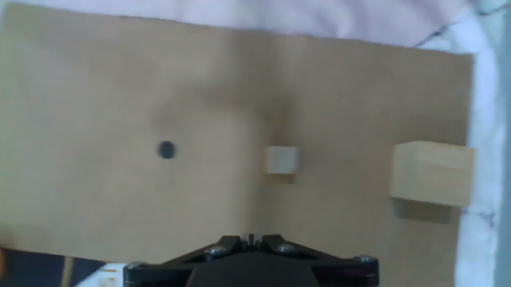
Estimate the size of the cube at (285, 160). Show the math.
Real span ≈ 3.7 cm
Endpoints: (266, 160), (299, 160)
Apparent span = 299 - 266 = 33 px
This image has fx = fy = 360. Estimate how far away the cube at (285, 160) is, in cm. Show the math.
Distance = focal length × real span / apparent span = 360 × 3.7 / 33 = 40.4 cm
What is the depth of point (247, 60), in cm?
43.7
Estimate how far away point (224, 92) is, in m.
0.432
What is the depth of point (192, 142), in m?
0.426
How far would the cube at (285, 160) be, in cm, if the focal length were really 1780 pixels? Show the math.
Distance = focal length × real span / apparent span = 1780 × 3.7 / 33 = 199.6 cm
